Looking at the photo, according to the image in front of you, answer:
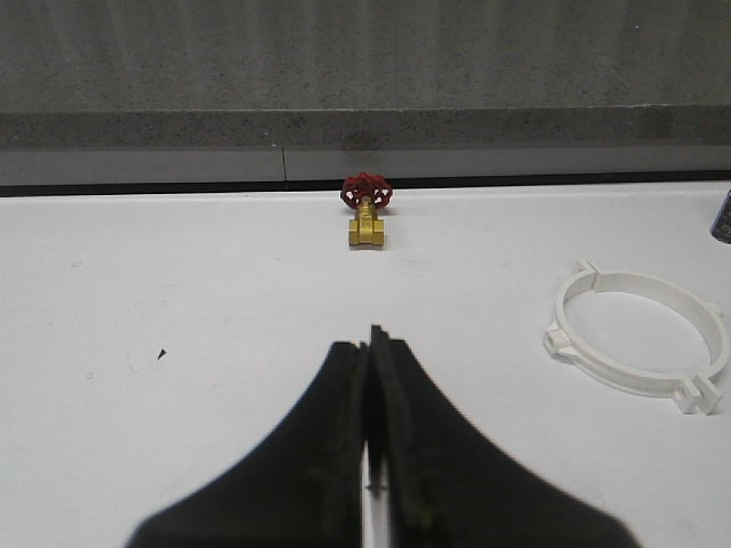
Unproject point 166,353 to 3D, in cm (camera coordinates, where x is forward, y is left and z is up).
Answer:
(43.9, 15.6, -8.2)

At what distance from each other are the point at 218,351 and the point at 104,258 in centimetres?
17.3

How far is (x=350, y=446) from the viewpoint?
0.08 metres

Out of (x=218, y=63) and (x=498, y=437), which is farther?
(x=218, y=63)

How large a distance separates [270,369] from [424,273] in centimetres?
16.9

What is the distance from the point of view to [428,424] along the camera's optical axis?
0.279ft

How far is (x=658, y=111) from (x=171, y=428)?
530mm

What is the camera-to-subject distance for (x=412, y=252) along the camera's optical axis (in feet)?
1.77

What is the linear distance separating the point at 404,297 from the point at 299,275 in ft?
0.33

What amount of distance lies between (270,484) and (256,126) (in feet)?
1.75

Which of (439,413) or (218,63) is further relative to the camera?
(218,63)

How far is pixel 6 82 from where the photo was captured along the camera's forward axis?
0.61 meters

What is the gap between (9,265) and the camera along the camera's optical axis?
1.713 feet

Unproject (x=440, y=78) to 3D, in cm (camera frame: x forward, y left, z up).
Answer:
(62.1, -8.2, 18.9)

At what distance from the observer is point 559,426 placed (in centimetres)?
38.9

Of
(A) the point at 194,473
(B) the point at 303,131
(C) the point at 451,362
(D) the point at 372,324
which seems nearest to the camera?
(A) the point at 194,473

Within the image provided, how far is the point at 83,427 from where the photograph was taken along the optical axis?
1.268 ft

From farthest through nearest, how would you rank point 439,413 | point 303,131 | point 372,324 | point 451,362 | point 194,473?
1. point 303,131
2. point 372,324
3. point 451,362
4. point 194,473
5. point 439,413

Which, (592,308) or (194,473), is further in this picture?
(592,308)

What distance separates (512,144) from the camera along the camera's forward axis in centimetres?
59.1

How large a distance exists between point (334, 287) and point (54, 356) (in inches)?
8.94

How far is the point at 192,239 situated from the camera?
0.56 metres

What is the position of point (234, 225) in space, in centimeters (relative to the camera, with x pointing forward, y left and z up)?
(57.2, 13.5, 2.4)
